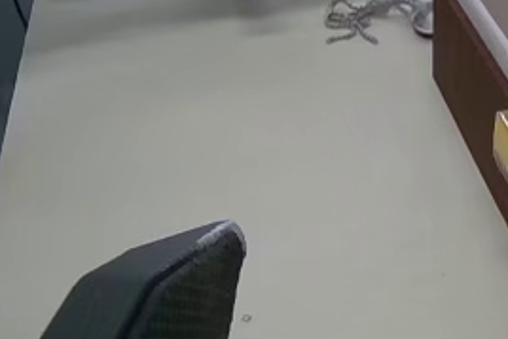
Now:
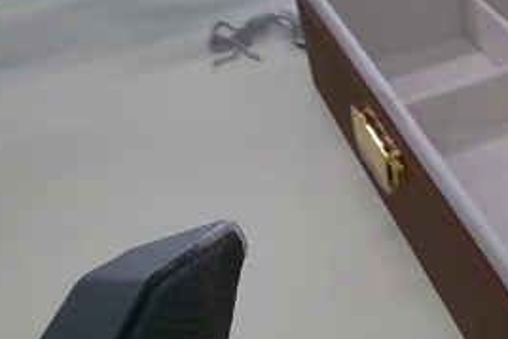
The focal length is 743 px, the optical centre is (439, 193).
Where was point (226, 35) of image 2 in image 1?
[344, 12]
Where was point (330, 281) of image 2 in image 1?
[441, 297]
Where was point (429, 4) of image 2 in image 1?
out of view
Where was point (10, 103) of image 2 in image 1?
[114, 51]
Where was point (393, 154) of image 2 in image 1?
out of view
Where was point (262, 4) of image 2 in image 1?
out of view
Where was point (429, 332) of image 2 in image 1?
out of view
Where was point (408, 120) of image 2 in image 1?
out of view
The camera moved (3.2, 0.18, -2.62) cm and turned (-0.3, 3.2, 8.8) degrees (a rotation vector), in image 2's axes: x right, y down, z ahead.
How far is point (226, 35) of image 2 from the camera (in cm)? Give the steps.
Same point in image 1: (344, 12)
Lens distortion: small
With the camera's turn undone = (344, 12) rotated by (0.3, -3.2, -8.8) degrees = (274, 26)
Disparity in x = 274 - 226 = 48 px
Pixels from centre = 274 - 439 = -165 px
Depth = (focal length · move right - pixels from centre · move ahead) / disparity = (743 · 3.2 - (-165) · (-2.62)) / 48 = (2377.6 - 432.3) / 48 = 1945.3 / 48 = 40.5 cm
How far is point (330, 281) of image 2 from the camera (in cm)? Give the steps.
Same point in image 1: (441, 297)
Lens distortion: small
With the camera's turn undone = (441, 297) rotated by (0.3, -3.2, -8.8) degrees = (415, 295)
Disparity in x = 415 - 330 = 85 px
Pixels from centre = 415 - 439 = -24 px
Depth = (focal length · move right - pixels from centre · move ahead) / disparity = (743 · 3.2 - (-24) · (-2.62)) / 85 = (2377.6 - 62.88) / 85 = 2314.72 / 85 = 27.2 cm
